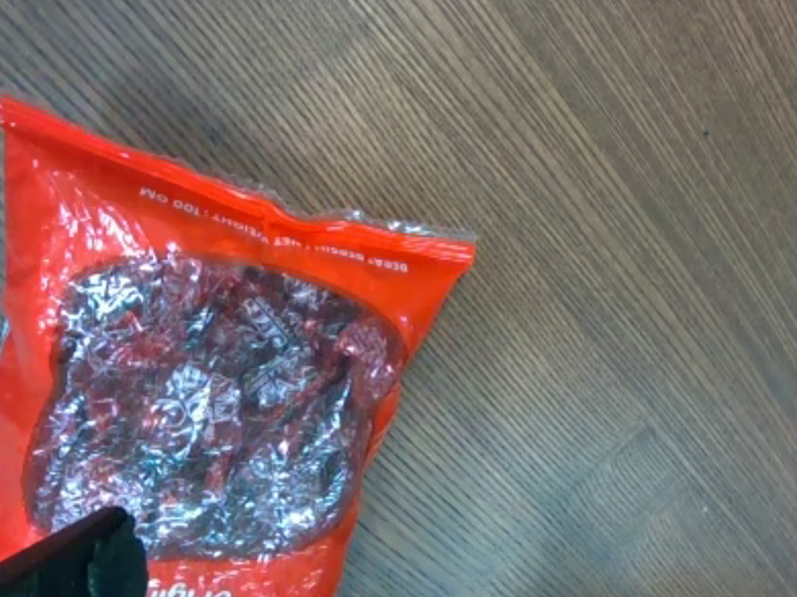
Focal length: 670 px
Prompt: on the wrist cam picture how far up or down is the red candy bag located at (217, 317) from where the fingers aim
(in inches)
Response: up by 0.1 inches

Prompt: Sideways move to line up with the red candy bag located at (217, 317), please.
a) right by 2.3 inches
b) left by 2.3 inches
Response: b)

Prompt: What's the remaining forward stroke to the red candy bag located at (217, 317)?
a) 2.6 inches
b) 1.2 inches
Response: a)

